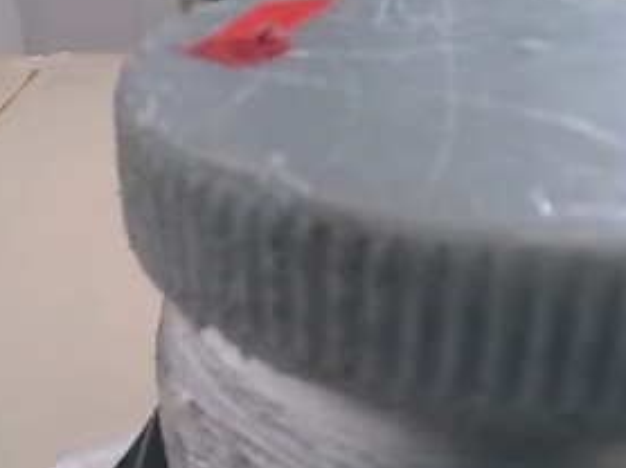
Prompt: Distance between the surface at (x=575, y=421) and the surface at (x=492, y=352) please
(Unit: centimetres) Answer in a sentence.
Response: The surface at (x=575, y=421) and the surface at (x=492, y=352) sit about 0.7cm from each other.

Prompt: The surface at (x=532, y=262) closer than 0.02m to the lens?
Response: No

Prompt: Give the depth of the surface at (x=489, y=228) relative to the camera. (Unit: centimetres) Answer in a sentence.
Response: The surface at (x=489, y=228) is at a depth of 4.8cm.

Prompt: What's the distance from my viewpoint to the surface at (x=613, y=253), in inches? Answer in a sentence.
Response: The depth of the surface at (x=613, y=253) is 1.8in.

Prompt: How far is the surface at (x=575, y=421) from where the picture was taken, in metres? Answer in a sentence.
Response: The depth of the surface at (x=575, y=421) is 0.052m.

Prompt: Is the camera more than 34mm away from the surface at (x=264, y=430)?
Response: Yes

